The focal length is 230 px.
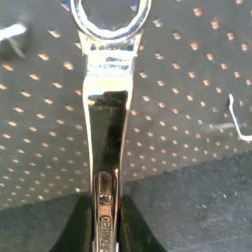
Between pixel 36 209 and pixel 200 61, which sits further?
pixel 36 209

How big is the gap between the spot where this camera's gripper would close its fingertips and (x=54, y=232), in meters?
0.224

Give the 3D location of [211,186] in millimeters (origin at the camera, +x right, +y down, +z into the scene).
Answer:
(104, 74, 291)

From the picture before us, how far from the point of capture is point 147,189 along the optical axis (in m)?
0.297

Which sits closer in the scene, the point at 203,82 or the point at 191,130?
the point at 203,82

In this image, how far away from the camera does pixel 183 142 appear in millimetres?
263

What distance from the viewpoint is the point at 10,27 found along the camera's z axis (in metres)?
0.128

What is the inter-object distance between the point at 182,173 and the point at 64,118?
180 millimetres

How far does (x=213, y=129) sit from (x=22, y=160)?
20.6cm

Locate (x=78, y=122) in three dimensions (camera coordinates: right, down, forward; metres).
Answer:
(-0.043, -0.003, 0.201)

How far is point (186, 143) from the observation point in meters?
0.264

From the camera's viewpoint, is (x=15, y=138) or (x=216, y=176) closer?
(x=15, y=138)

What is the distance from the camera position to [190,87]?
0.199 m

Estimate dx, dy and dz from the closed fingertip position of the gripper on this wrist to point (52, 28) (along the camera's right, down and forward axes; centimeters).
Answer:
(-3.4, -9.7, 4.0)

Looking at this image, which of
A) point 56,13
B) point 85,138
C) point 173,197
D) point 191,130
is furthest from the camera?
point 173,197

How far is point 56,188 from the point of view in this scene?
0.283 metres

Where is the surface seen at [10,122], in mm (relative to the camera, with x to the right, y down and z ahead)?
(-98, -3, 184)

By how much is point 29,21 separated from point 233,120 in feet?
0.704

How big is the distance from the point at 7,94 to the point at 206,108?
176 mm

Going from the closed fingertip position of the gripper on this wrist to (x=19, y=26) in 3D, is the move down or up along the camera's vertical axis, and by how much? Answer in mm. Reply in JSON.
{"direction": "up", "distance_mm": 96}

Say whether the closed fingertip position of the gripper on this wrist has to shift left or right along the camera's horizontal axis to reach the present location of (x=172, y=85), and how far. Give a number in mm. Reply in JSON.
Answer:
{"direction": "right", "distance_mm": 49}

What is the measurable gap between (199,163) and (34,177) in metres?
0.210

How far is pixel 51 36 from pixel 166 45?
7.9 centimetres

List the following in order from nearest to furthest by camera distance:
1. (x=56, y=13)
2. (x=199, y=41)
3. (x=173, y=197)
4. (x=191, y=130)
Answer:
(x=56, y=13) < (x=199, y=41) < (x=191, y=130) < (x=173, y=197)

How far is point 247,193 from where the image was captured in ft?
0.927

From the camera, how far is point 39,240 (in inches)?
10.84

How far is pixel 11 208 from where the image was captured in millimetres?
301
